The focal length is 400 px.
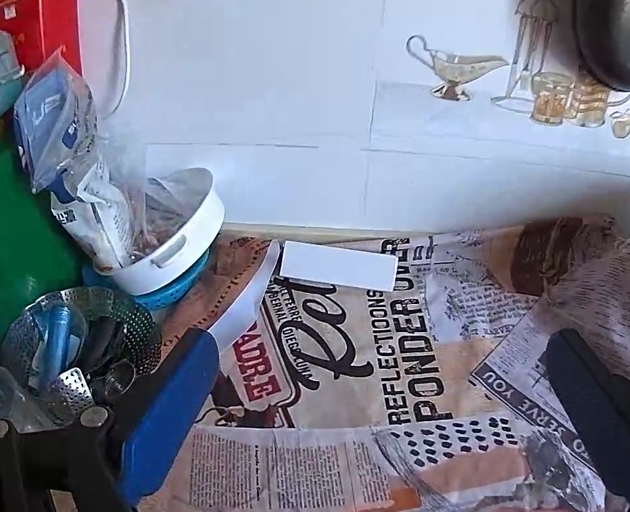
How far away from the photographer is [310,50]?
0.433 m

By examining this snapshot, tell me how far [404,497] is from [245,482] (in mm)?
148

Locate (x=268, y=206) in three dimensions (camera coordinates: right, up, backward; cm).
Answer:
(-6.8, 6.9, -57.4)

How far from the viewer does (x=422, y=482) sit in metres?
0.331

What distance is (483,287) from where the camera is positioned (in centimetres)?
53.8

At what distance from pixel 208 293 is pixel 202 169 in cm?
16.3

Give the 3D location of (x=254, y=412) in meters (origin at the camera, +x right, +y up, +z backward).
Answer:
(-0.068, -0.164, -0.400)

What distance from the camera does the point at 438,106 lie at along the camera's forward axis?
1.524 ft

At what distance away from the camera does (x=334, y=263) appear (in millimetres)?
547

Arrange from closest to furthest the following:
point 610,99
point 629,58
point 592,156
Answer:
point 629,58 → point 610,99 → point 592,156

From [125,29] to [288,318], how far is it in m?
0.430

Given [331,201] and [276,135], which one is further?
[331,201]

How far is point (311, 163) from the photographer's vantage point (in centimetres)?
52.8

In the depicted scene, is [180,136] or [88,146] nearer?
[88,146]

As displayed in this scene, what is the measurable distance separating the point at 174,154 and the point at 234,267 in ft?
0.585

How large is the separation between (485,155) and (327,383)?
359 millimetres

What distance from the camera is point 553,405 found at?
0.381 m

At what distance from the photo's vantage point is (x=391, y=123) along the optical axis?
48.5cm

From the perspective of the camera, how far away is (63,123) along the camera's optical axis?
0.343m

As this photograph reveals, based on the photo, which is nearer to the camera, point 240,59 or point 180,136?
point 240,59

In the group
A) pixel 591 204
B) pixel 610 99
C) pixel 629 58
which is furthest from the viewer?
pixel 591 204

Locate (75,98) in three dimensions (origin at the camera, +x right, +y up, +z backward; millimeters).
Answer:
(-272, 161, -361)

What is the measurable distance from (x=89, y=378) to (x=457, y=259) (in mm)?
503
